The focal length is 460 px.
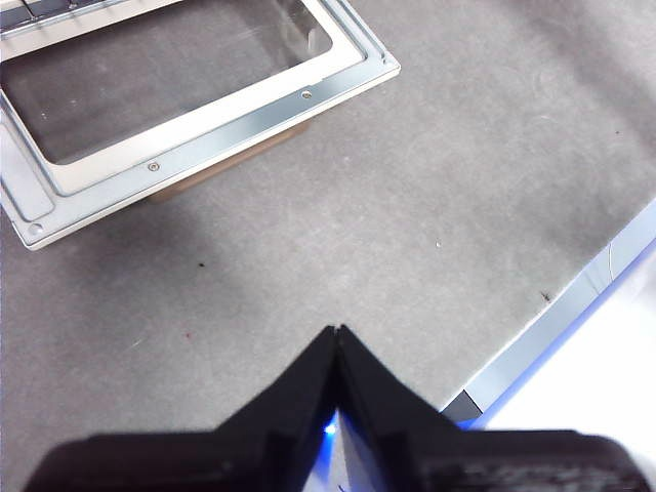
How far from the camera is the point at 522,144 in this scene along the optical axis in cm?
43.6

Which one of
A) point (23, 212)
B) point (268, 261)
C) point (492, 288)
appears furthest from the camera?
point (492, 288)

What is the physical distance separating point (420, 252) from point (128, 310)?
21.8cm

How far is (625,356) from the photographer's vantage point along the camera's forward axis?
0.385 meters

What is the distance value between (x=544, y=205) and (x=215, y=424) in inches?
12.84

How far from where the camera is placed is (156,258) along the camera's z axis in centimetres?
32.4

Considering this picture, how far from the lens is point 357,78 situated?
1.175 ft

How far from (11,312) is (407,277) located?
10.58 inches

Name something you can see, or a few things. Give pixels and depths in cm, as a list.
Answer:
- lowered door [338, 83]: 35.3 cm

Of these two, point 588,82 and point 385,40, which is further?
point 588,82

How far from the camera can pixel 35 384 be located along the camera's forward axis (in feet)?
0.925

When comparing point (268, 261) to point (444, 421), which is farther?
point (268, 261)

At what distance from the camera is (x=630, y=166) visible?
0.459 meters

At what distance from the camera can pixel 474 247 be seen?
0.386m

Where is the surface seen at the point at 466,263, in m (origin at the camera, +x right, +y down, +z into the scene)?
(0.107, 0.014, 0.379)

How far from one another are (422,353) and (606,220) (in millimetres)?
225

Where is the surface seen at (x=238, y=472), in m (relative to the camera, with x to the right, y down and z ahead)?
(-0.011, 0.025, 0.052)

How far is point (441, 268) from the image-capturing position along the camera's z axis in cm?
37.3
